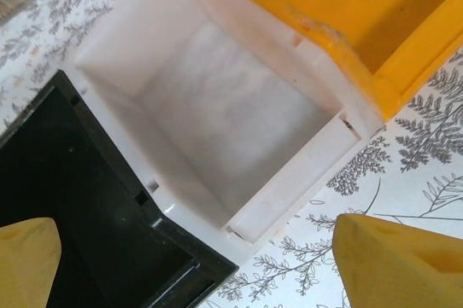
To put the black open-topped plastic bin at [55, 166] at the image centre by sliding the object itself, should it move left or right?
Right.

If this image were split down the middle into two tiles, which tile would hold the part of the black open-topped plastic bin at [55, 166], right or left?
Left.

